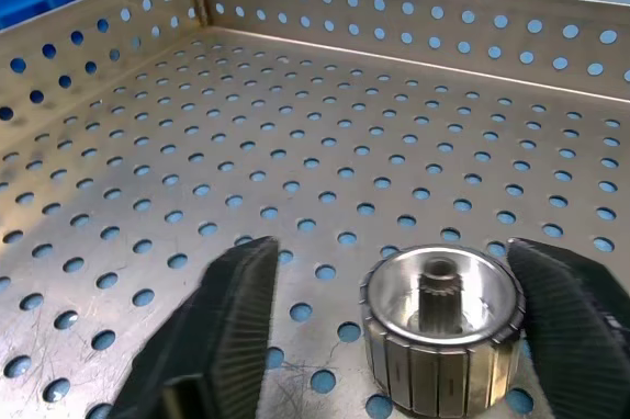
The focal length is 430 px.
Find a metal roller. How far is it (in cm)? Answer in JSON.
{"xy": [441, 304], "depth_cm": 9.2}
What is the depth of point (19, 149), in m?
0.184
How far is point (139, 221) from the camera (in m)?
0.151
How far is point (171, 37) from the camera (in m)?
0.248
